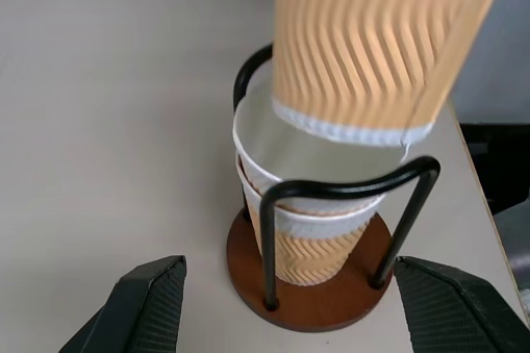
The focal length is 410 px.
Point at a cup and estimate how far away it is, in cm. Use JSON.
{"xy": [369, 58], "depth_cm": 10.7}
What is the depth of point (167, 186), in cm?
27.8
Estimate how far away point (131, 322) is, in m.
0.069
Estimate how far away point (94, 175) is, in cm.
28.5
